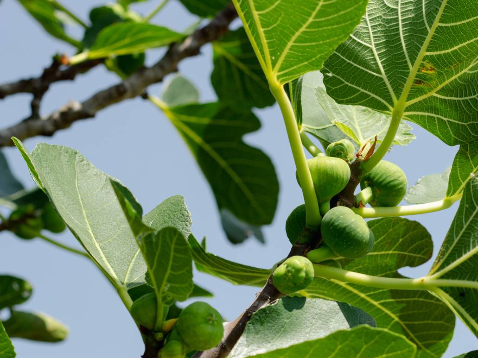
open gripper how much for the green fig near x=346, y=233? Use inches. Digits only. 1.2
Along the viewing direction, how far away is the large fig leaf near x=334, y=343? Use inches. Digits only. 17.8
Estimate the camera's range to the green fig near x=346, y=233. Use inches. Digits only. 19.5
